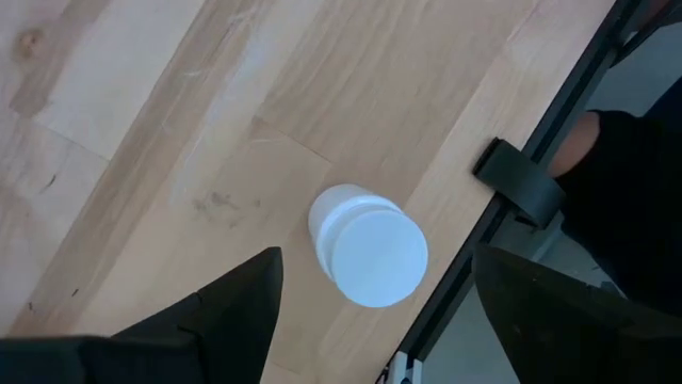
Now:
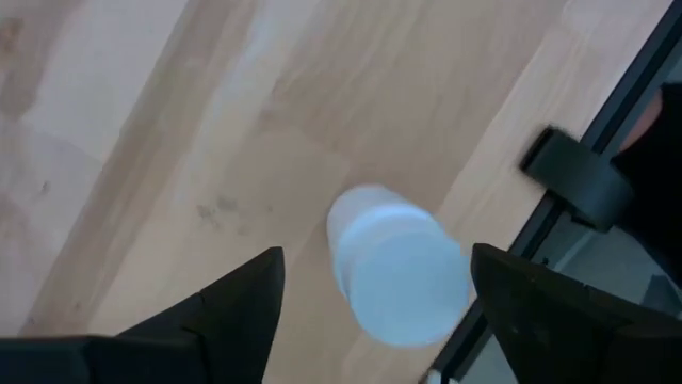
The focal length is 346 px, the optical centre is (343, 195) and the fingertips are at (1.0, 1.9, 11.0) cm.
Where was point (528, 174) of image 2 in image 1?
[479, 178]
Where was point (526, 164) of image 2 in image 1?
[477, 170]
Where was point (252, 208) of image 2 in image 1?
[243, 202]
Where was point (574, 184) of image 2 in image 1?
[518, 188]
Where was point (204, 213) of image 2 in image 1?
[199, 207]
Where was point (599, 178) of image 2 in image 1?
[538, 184]
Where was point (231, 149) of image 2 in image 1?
[226, 151]
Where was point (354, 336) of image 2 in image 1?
[336, 312]
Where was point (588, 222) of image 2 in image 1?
[529, 220]
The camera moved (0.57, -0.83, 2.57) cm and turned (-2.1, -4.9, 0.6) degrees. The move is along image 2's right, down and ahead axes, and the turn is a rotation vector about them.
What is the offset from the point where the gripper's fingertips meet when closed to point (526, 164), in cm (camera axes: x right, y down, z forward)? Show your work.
In image 1: (477, 170)
Lens distortion: small, but the shift is too small to rely on once the turn is undone
Depth: about 17.4 cm
Right of the camera = (x - centre x) * depth / focal length = (526 - 343) * 17.4 / 346 = 9.2 cm
Down from the camera = (y - centre y) * depth / focal length = (164 - 195) * 17.4 / 346 = -1.6 cm
From the fingertips = (right, down, depth) - fingertips = (9.2, -1.6, 17.4) - (1.0, 1.9, 11.0) = (8.2, -3.5, 6.4) cm
Would closing now pinch that exact spot? no
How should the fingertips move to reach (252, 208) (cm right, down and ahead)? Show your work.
In image 1: (243, 202)
Lens distortion: small
Without the rotation = (243, 202) rotated by (2.1, 4.9, -0.6) degrees = (274, 190)
Disparity in x = 274 - 252 = 22 px
Pixels from centre = 274 - 343 = -69 px
Depth = (focal length * move right - pixels from centre * move ahead) / disparity = (346 * 0.57 - (-69) * 2.57) / 22 = (197.22 - (-177.33)) / 22 = 374.55 / 22 = 17.0 cm
Right of the camera = (x - centre x) * depth / focal length = (252 - 343) * 17.0 / 346 = -4.5 cm
Down from the camera = (y - centre y) * depth / focal length = (208 - 195) * 17.0 / 346 = 0.6 cm
From the fingertips = (right, down, depth) - fingertips = (-4.5, 0.6, 17.0) - (1.0, 1.9, 11.0) = (-5.5, -1.3, 6.0) cm
Would closing now pinch that exact spot? no
